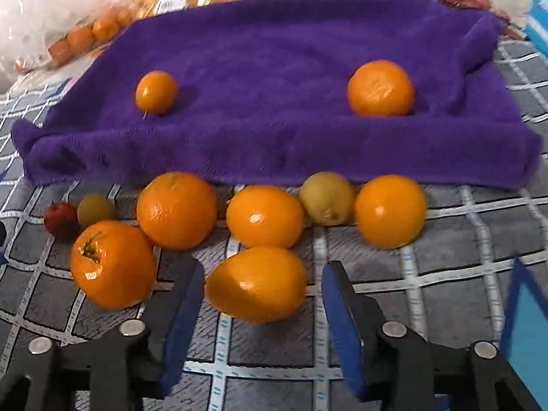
Reading the picture as a north-up map, is the bigger orange at 381,88 further south than the stemmed orange at 113,266?

no

Sweeping your gaze down the frame from its upper edge, which would you notice first, the oval orange fruit at 257,284 or the yellowish fruit at 327,198?

the yellowish fruit

Suppose a bug flipped the camera feed horizontally. Would the small orange at 156,92 then show up to the right or left of the round orange at 391,211?

right

Measured horizontally, which is nearer the left border of the photo: the small yellow-green fruit at 96,211 or the yellowish fruit at 327,198?

the small yellow-green fruit

If the robot grabbed the round orange at 391,211 when it meant to grab the small orange at 156,92, did it err to the left or right?

right

